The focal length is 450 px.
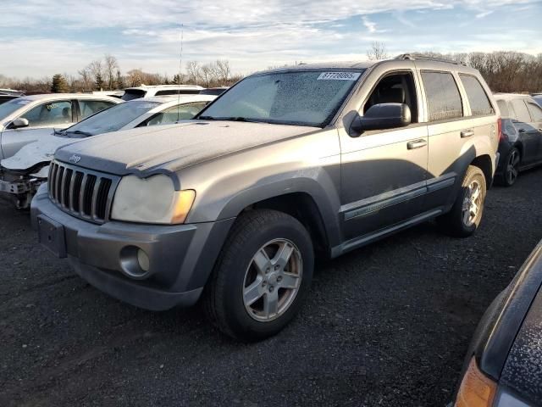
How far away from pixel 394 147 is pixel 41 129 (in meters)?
5.76

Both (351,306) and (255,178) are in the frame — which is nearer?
(255,178)

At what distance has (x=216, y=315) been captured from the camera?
2646 mm

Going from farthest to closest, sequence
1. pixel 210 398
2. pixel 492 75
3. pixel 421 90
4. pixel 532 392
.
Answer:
pixel 492 75, pixel 421 90, pixel 210 398, pixel 532 392

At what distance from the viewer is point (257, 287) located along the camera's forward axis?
2768 mm

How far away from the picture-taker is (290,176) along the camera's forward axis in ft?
9.26

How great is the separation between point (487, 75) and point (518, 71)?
3.16m

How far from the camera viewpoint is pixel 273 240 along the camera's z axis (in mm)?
2758

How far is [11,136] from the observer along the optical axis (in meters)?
6.62

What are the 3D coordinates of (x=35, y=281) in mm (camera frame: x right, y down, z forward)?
(-2002, 660, 3822)

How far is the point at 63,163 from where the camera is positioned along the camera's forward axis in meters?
3.08

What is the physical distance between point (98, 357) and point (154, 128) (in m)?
1.79

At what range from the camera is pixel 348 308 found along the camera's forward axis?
3326 millimetres

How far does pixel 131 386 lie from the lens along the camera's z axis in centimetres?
248

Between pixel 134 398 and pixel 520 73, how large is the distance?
48.8 metres

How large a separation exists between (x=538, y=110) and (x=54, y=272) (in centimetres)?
895

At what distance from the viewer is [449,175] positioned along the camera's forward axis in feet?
14.2

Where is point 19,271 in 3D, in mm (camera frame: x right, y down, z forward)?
(-2256, 612, 4031)

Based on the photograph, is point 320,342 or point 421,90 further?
point 421,90

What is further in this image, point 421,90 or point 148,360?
point 421,90

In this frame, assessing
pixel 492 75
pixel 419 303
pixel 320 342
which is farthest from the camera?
pixel 492 75

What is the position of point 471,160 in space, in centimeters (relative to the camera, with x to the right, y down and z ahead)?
(206, -44, 461)

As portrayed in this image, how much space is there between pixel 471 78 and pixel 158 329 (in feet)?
13.5
